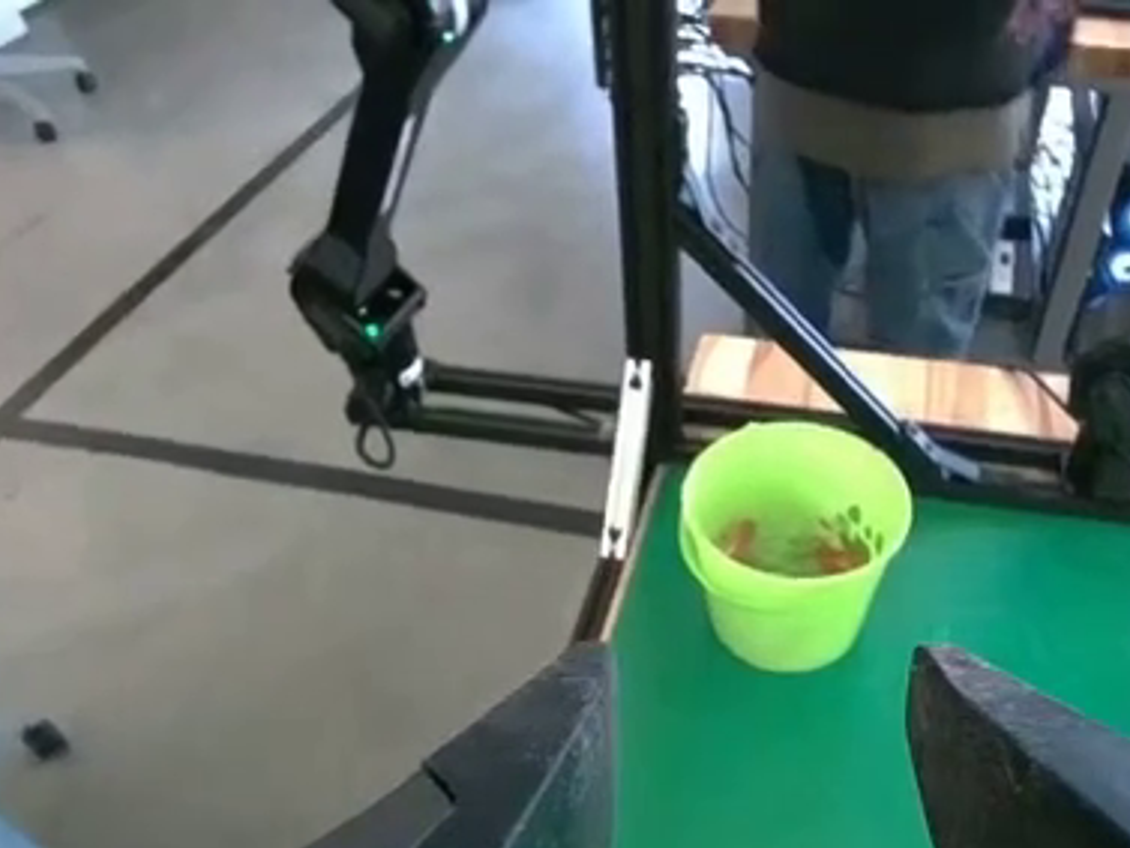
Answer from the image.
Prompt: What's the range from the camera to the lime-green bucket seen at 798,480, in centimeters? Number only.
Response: 69.7

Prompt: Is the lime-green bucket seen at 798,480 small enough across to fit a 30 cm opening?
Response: yes

